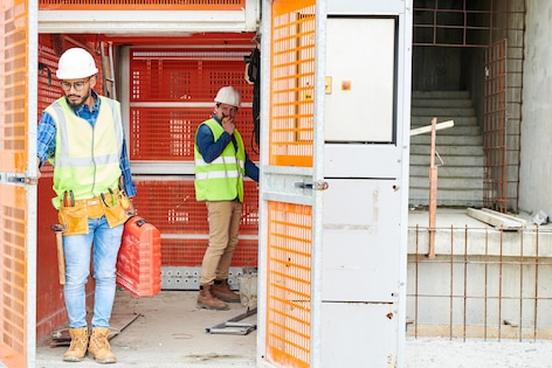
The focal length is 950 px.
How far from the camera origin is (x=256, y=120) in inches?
286

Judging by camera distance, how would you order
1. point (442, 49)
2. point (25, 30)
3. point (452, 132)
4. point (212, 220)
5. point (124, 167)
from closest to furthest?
point (25, 30)
point (124, 167)
point (212, 220)
point (452, 132)
point (442, 49)

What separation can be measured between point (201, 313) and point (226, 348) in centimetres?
132

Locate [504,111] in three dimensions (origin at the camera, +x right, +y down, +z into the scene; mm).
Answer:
(2796, -886, 11641)

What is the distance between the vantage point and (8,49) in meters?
5.43

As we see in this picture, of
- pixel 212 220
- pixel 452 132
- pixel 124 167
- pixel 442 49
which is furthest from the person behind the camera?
pixel 442 49

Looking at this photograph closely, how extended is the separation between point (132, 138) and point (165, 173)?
434 mm

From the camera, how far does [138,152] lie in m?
8.64

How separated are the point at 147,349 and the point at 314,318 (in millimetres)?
1696

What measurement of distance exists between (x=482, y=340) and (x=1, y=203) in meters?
4.86

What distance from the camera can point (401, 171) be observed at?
5.52 metres

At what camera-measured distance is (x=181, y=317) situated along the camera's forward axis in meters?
7.41

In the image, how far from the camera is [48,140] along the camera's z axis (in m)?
5.74

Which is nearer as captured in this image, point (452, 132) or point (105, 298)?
point (105, 298)

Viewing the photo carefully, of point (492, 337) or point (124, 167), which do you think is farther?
point (492, 337)

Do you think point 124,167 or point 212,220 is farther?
point 212,220

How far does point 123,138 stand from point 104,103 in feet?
0.96

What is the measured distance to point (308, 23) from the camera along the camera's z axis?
5186mm

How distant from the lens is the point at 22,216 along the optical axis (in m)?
5.23

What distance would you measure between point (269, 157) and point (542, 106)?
5.77 m

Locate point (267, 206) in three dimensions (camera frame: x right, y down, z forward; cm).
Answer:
(-5, 13, 558)

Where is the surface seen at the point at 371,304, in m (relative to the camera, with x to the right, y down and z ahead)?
(0.56, 0.71, 5.60)

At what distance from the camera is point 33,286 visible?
200 inches
